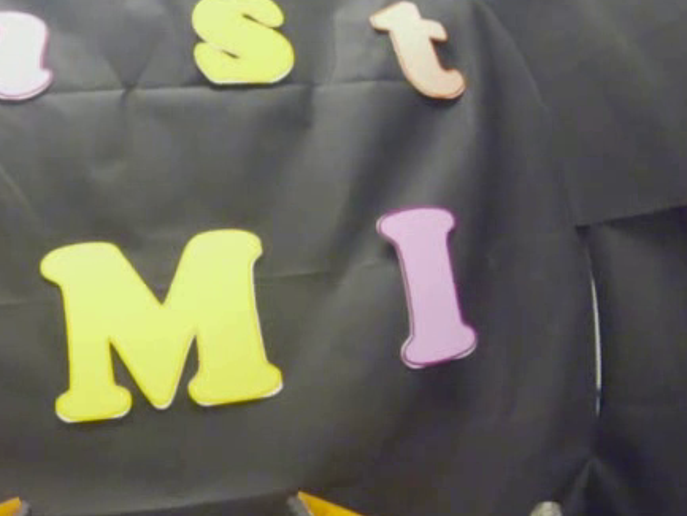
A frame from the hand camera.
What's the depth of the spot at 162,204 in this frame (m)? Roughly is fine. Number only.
0.77
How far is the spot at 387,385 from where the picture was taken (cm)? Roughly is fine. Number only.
84
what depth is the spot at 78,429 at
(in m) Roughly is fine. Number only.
0.63
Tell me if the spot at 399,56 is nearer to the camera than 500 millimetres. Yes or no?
no
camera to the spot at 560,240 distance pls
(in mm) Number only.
1037
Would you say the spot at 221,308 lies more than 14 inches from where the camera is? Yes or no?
yes
